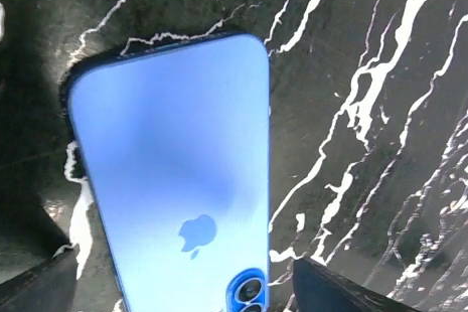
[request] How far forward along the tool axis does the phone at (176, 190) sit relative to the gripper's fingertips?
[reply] 2.0cm
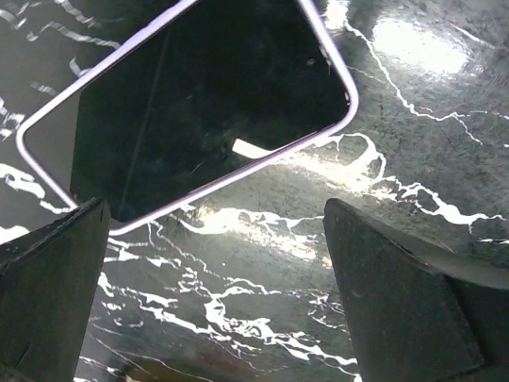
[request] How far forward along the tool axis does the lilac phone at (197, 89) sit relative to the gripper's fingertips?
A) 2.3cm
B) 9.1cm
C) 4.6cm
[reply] C)
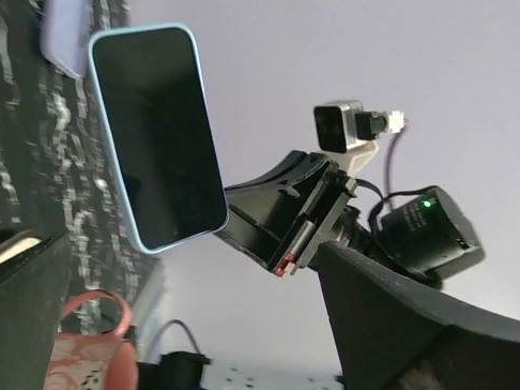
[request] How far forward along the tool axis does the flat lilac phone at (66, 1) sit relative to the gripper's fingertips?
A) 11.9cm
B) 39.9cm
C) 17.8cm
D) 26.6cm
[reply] B)
